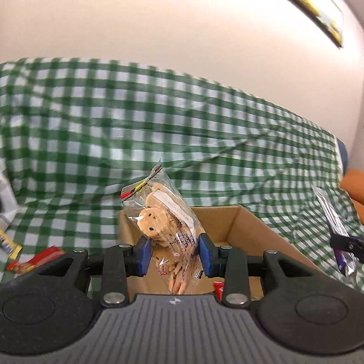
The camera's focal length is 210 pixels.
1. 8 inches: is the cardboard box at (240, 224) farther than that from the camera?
Yes.
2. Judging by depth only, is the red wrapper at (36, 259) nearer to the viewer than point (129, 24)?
Yes.
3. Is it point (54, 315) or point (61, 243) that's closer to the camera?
Point (54, 315).
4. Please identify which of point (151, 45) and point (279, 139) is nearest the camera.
Point (151, 45).
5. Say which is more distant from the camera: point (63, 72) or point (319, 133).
Point (319, 133).
